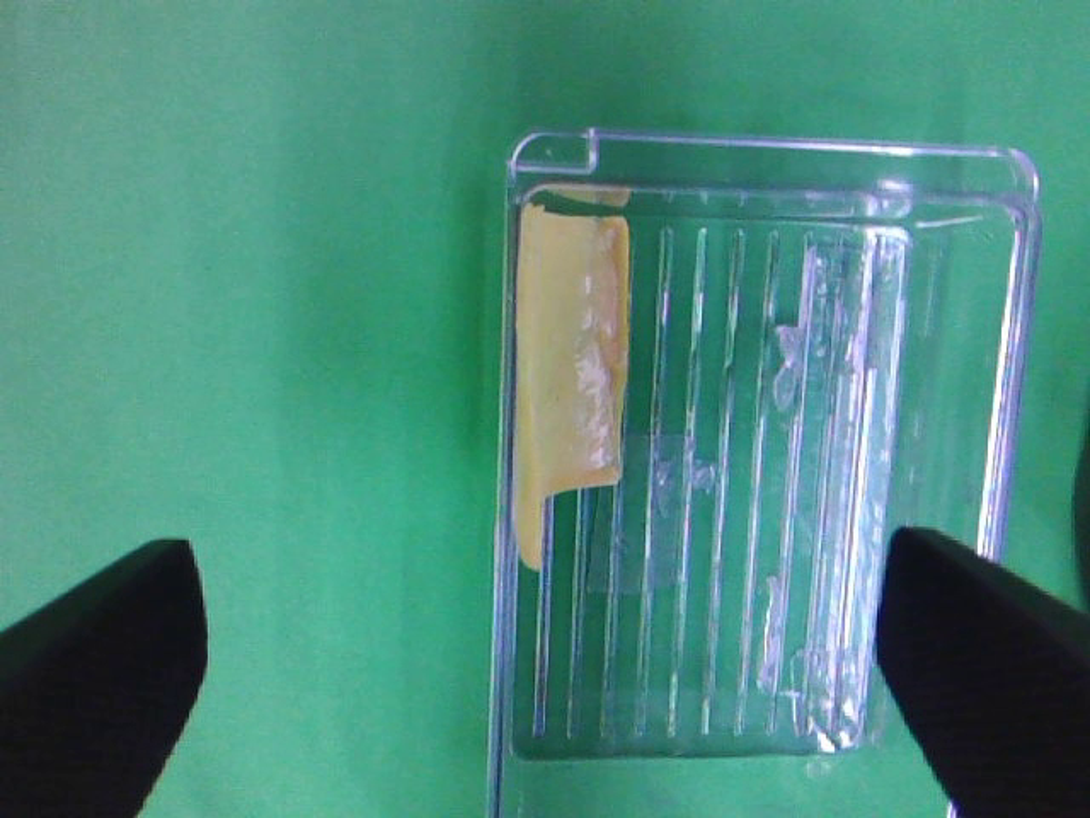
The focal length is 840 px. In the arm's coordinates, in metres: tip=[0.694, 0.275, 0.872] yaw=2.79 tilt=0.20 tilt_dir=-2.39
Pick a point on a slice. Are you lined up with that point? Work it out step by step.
Slice: pixel (573, 256)
Spot straight below the gripper: (495, 410)
Error right in the picture ≈ 0.022 m
Error up in the picture ≈ 0.042 m
Picture right, in the arm's axes = (cos(yaw), sin(yaw)) = (cos(2.79), sin(2.79)) = (-0.939, 0.344)
Picture up, in the arm's axes = (-sin(yaw), cos(yaw)) = (-0.344, -0.939)
Move = error right · picture right + error up · picture up = 0.022 · (-0.939, 0.344) + 0.042 · (-0.344, -0.939) = (-0.035, -0.032) m
New position = tip + move = (0.694, 0.275) + (-0.035, -0.032) = (0.659, 0.243) m
Distance to move = √((-0.035)² + (-0.032)²) = 0.047 m
Lined up (within 0.02 m)? 0.047 ≥ 0.02, so no
